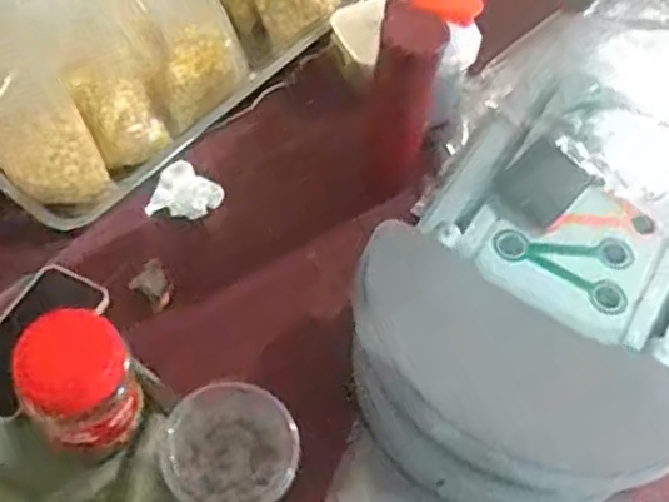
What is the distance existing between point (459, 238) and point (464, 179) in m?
0.092

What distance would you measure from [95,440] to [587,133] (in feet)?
1.985

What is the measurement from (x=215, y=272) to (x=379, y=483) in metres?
0.328

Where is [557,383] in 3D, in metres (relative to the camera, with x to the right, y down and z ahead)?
(0.200, 0.119, 0.682)

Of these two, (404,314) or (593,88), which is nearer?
(404,314)

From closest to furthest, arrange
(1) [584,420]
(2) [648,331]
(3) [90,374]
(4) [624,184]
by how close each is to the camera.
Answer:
(3) [90,374] < (1) [584,420] < (2) [648,331] < (4) [624,184]

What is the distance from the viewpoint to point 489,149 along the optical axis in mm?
843

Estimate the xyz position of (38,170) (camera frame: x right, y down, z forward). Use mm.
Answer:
(-290, -78, 737)

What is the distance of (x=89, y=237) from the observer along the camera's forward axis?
2.681ft

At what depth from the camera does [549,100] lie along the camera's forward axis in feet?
2.868

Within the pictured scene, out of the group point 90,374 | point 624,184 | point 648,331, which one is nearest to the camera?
point 90,374

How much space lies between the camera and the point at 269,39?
97.3cm

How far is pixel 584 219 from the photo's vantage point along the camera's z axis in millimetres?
794

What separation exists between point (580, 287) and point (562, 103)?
9.41 inches

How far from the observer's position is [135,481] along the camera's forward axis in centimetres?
66.9

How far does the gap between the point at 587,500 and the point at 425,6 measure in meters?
0.474

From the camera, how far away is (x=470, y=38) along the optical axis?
788 mm

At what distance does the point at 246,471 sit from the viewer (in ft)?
2.199

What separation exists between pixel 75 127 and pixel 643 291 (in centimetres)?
58.2

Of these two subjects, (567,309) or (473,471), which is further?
(567,309)

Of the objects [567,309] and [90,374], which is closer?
[90,374]

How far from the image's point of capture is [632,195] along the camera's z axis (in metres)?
0.812

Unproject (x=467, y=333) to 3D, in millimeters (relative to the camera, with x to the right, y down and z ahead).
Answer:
(123, 77, 704)
